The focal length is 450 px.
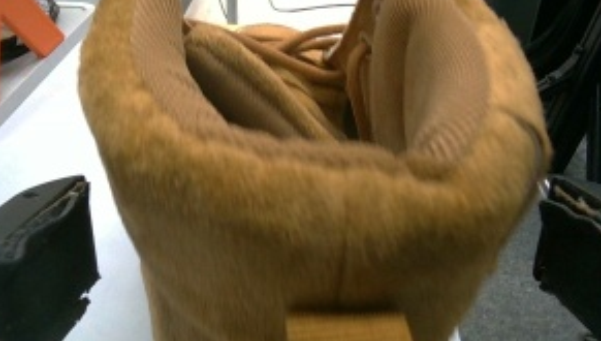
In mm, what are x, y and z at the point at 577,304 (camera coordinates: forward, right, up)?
(81, 48, -23)

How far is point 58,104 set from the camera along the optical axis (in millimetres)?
309

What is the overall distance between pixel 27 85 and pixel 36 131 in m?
0.052

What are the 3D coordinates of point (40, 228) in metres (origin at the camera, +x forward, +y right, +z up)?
(0.068, -0.041, -0.009)

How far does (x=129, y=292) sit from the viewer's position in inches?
7.94

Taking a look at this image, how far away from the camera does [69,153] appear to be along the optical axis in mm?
269

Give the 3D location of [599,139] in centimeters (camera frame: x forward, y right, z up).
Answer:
(108.4, 69.8, 7.3)

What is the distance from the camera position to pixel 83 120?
11.66 inches

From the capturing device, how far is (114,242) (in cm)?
22.1

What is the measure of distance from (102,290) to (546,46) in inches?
56.97

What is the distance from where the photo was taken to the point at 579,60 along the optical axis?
1098 millimetres

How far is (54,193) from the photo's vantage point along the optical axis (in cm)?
7.6

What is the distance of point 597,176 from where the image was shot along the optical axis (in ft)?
3.580

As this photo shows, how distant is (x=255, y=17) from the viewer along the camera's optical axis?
201.7 centimetres
